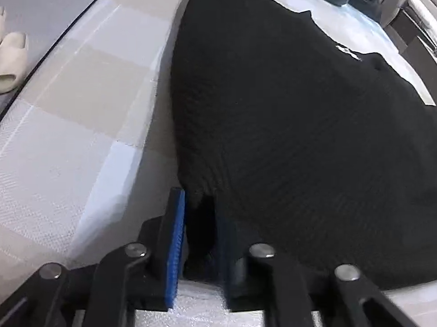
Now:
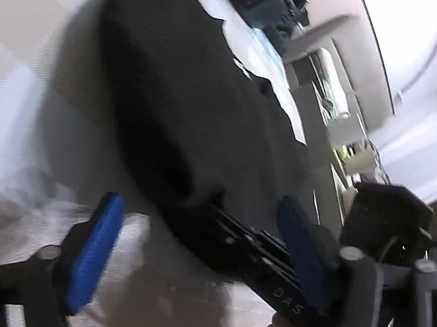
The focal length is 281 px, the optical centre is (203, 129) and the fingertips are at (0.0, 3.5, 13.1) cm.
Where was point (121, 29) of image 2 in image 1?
[206, 62]
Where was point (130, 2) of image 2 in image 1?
[206, 32]
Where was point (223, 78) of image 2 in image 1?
[333, 70]
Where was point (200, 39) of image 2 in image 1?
[294, 39]
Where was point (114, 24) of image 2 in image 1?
[197, 60]
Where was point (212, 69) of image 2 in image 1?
[317, 65]
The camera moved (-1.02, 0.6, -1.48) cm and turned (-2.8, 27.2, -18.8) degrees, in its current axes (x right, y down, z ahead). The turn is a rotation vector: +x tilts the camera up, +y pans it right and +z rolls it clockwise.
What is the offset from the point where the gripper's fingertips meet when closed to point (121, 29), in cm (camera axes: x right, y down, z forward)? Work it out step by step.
In image 1: (206, 62)
Lens distortion: too large to triangulate
Depth by eye ≈ 22.1 cm
Right of the camera ≈ -7.0 cm
Down from the camera ≈ -8.6 cm
Offset = (right, down, depth) − fingertips = (-7.0, -8.6, 22.1) − (0.0, 3.5, 13.1) = (-7.0, -12.1, 9.0) cm
Between the fingers? no
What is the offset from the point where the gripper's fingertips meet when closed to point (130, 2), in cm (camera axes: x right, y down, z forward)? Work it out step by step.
In image 1: (206, 32)
Lens distortion: too large to triangulate
Depth by eye ≈ 25.7 cm
Right of the camera ≈ -7.4 cm
Down from the camera ≈ -12.9 cm
Offset = (right, down, depth) − fingertips = (-7.4, -12.9, 25.7) − (0.0, 3.5, 13.1) = (-7.4, -16.4, 12.6) cm
Between the fingers? no
